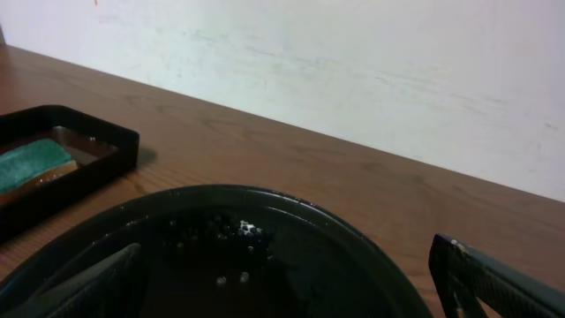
the point at column 549, row 50 depth from viewpoint: 0.461 meters
the point at column 218, row 289 or the point at column 264, row 94 in front: the point at column 218, row 289
the point at column 380, row 194 depth: 0.463 meters
the point at column 437, row 221 observed depth: 0.427 meters
depth to the point at column 158, row 304: 0.244 meters
point-to-point distance the point at column 218, row 289–the point at column 549, row 50: 0.608 meters
